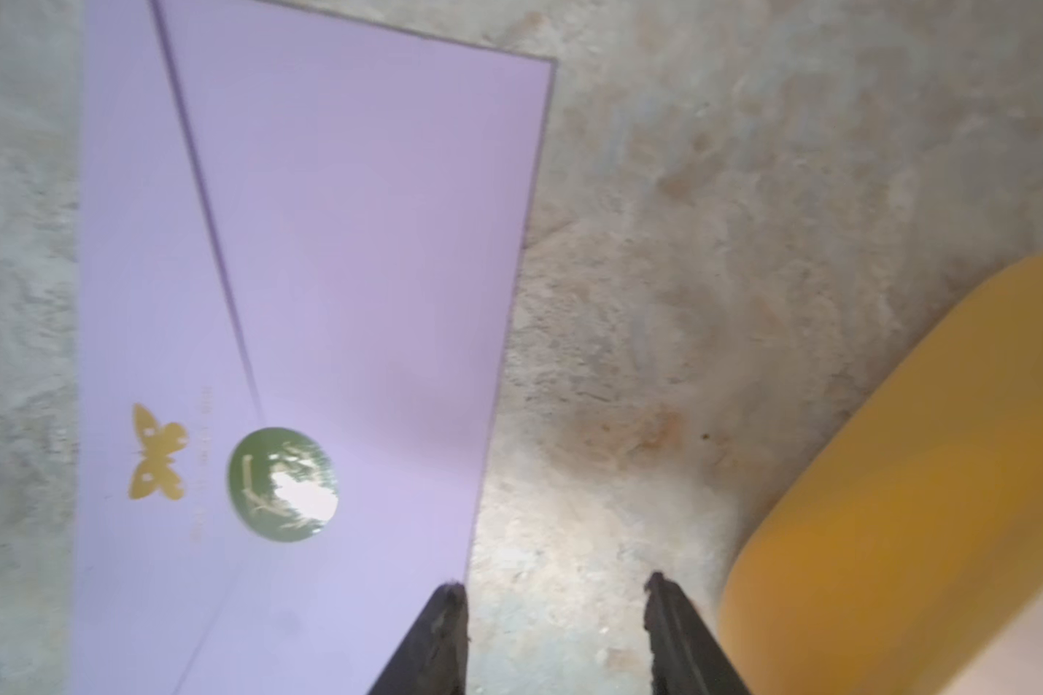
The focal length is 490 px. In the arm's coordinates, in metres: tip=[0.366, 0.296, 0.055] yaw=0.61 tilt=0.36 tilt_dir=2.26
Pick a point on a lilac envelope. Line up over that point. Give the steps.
Lilac envelope: at (309, 156)
Where the gripper would land: (562, 507)
Offset right in the picture ≈ -0.063 m
Offset up in the picture ≈ 0.086 m
Picture right, in the arm's axes = (cos(yaw), sin(yaw)) = (cos(0.61), sin(0.61)) = (0.820, 0.573)
Picture up, in the arm's axes = (-sin(yaw), cos(yaw)) = (-0.573, 0.820)
Move = offset right × picture right + offset up × picture up = -0.063 × (0.820, 0.573) + 0.086 × (-0.573, 0.820) = (-0.101, 0.034) m
Goal = tip + move = (0.366, 0.296) + (-0.101, 0.034) = (0.265, 0.330) m
Distance to move = √((-0.101)² + 0.034²) = 0.107 m
Lined up before moving (within 0.02 m)? 0.107 ≥ 0.02, so no
